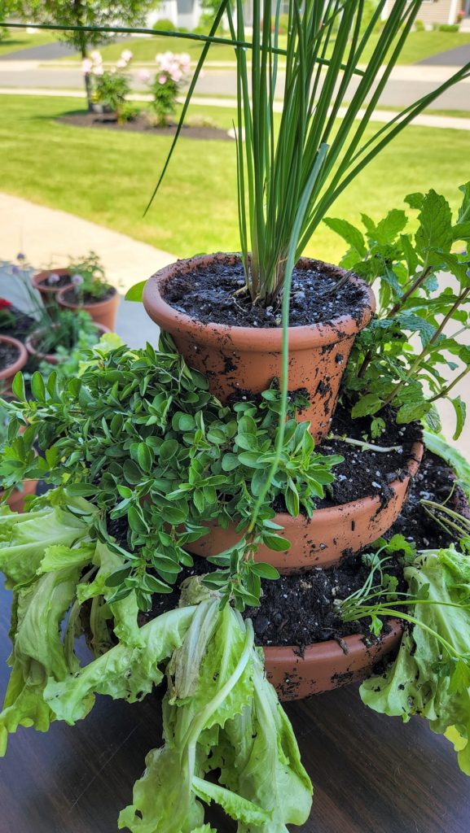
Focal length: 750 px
How long does the top terracotta pot at pixel column 262, row 345 measure from end to end, in inches? -> 5.9 in
Please tell me how long the pot rim at pixel column 251, row 333 is. Report lengths in inches. -> 6.1 in
How far would I have to move to get from the tiered planter at pixel column 327, row 524 to the pot rim at pixel column 251, row 333 in a straight line, in inches? -> 6.1 in
